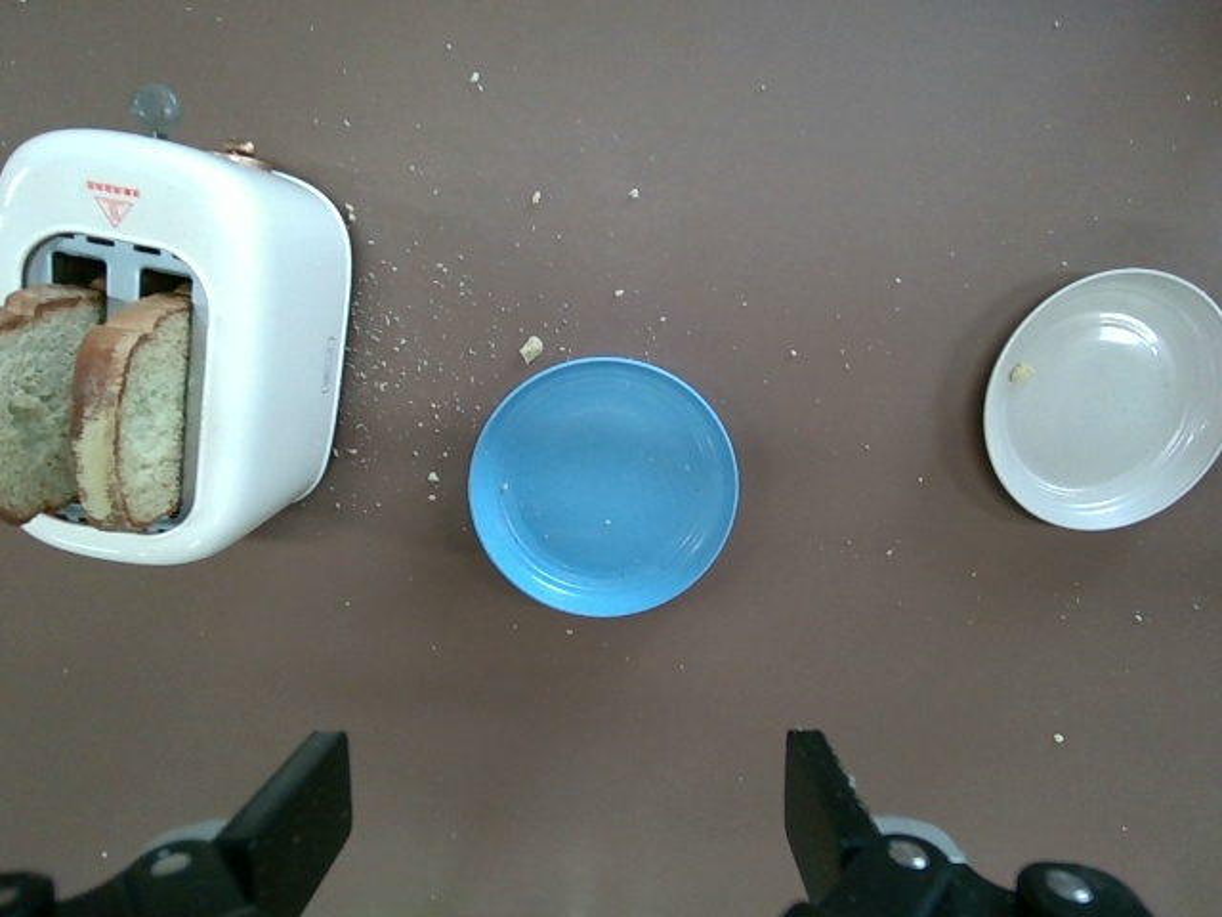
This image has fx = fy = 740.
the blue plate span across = 19.6 centimetres.
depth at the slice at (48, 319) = 34.2 centimetres.
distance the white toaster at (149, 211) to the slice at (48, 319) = 6.9 centimetres.
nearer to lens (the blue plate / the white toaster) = The white toaster.
